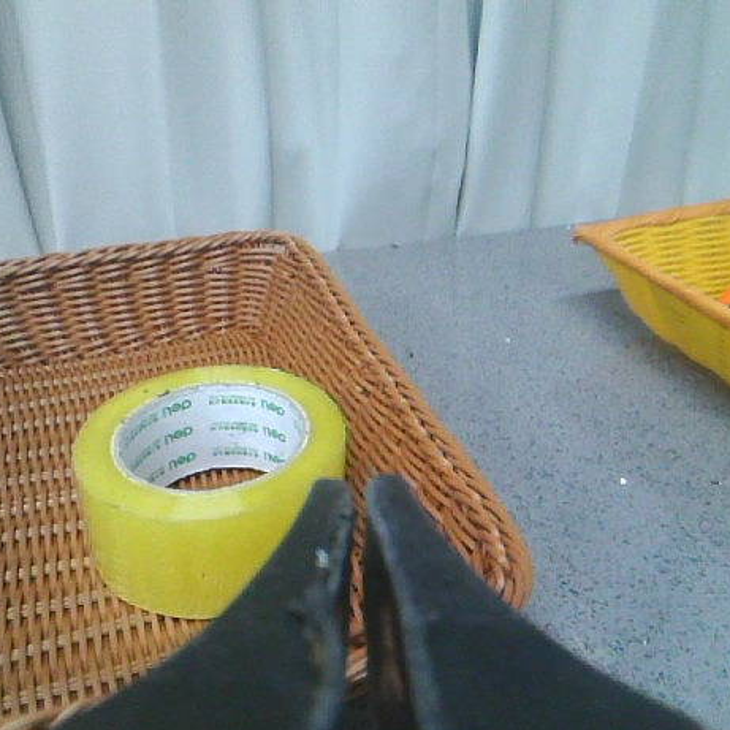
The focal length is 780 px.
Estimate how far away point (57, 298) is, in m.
0.475
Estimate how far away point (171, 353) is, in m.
0.483
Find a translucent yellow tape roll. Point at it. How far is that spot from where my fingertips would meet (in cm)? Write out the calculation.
Where the fingertips would meet: pixel (353, 570), depth ≈ 11.6 cm
Translucent yellow tape roll: pixel (176, 553), depth ≈ 28.5 cm
Forward = object depth − fingertip depth = 28.5 − 11.6 = 16.9 cm
Right of the fingertips ≈ -6.5 cm
Down from the fingertips ≈ 4.2 cm
Total distance = √(forward² + right² + down²) = √(16.9² + (-6.5)² + 4.2²) = 18.6 cm
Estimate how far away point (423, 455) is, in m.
0.319
